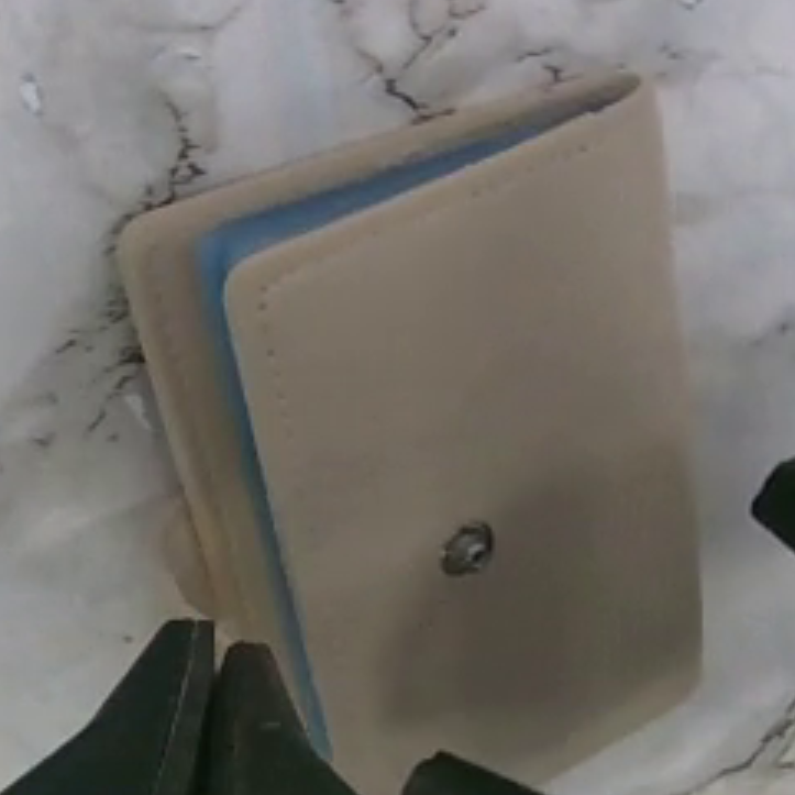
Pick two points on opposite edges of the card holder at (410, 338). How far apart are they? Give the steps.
Actual size ≈ 7.7 cm
Edge pixels: (185, 501), (687, 408)
Size in pixels = sqrt((687 - 185)^2 + (501 - 408)^2) = 511 px
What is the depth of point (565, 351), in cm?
18.0
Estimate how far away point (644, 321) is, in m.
0.18
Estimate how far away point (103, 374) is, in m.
0.18
